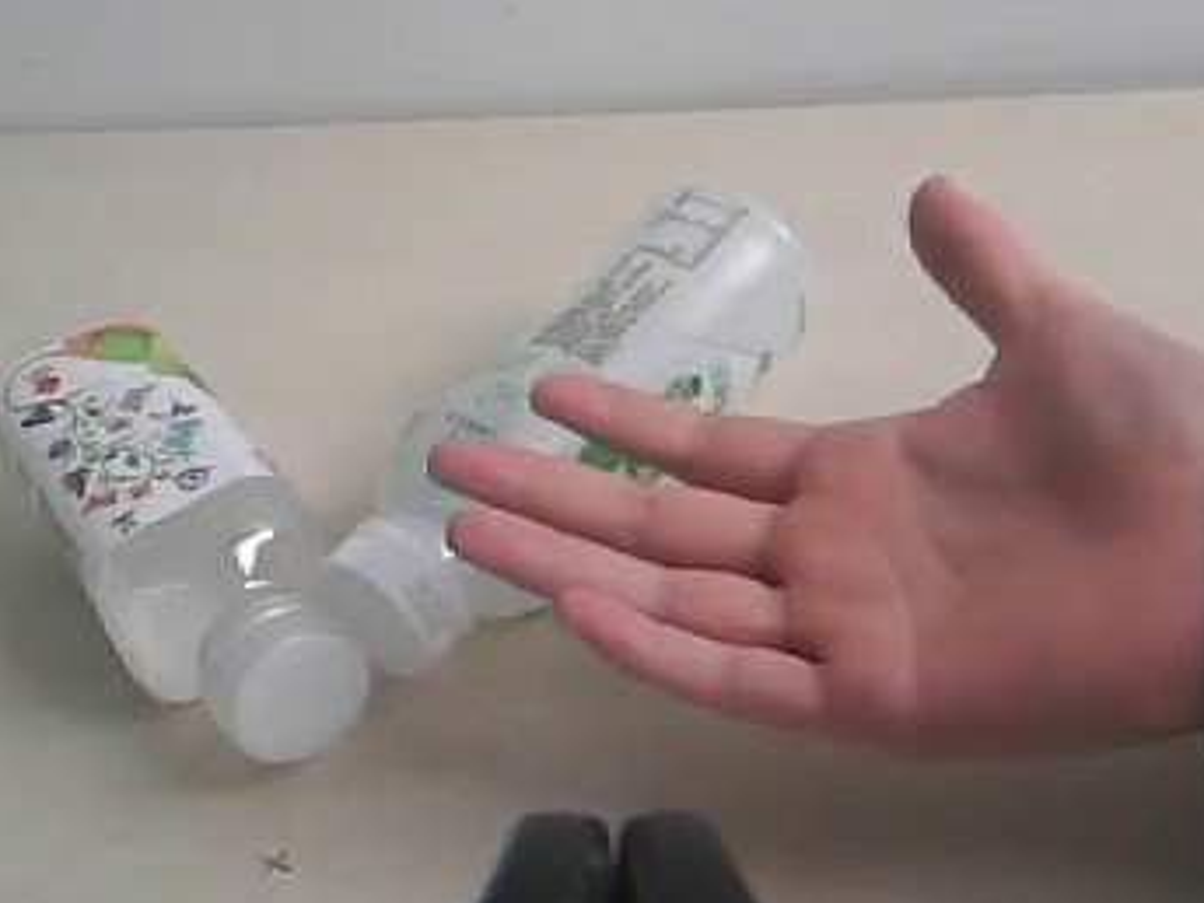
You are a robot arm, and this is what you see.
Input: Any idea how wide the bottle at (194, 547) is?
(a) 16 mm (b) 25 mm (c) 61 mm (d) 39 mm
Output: c
